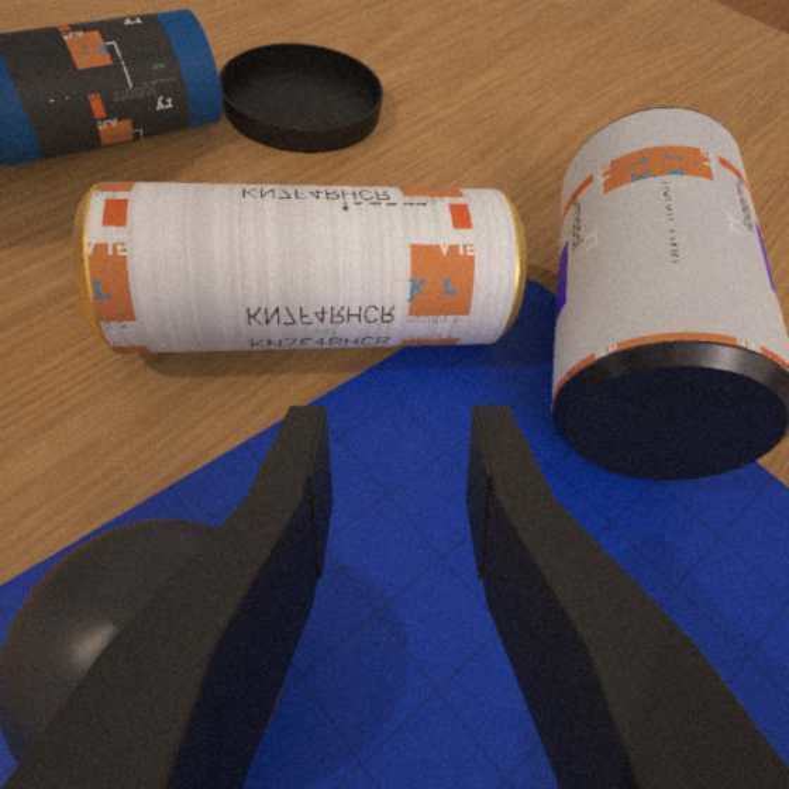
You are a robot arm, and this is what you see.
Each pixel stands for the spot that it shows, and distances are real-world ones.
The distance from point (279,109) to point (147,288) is 17cm.
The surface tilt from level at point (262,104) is 0°.
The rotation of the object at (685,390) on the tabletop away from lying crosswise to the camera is 79°.
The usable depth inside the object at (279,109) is 1cm.
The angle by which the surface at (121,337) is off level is 85°.
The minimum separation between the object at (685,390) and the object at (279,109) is 10cm.
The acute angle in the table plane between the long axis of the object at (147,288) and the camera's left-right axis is 8°.
